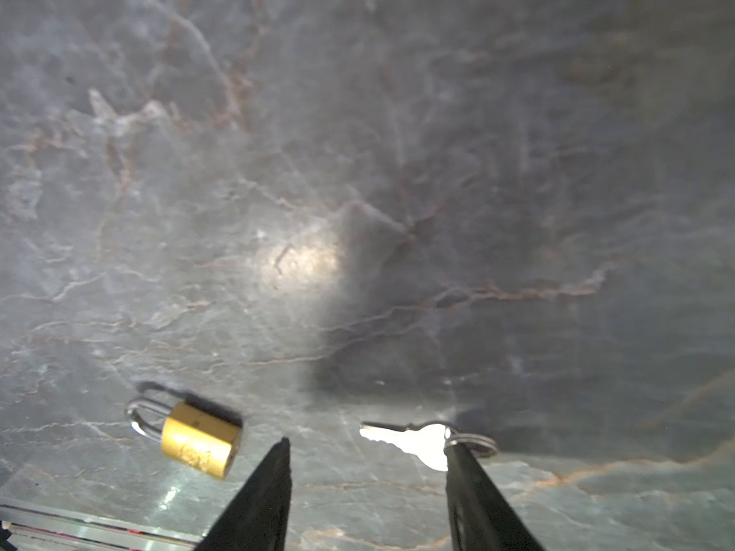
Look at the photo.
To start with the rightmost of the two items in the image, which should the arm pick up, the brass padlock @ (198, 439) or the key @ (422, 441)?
the key
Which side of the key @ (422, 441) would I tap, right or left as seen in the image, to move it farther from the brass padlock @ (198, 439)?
left
